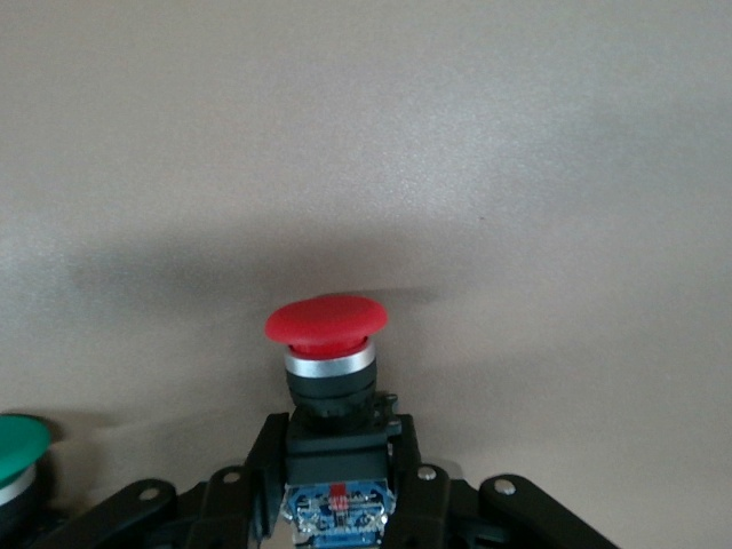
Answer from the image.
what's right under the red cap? a silver ring
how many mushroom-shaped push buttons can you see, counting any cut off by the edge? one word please two
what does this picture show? a red mushroom-shaped push button held in a black gripper over a plain greyish surface, with part of a green one at the left edge.
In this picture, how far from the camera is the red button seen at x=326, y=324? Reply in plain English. The red button seen at x=326, y=324 sits about 5.4 inches away.
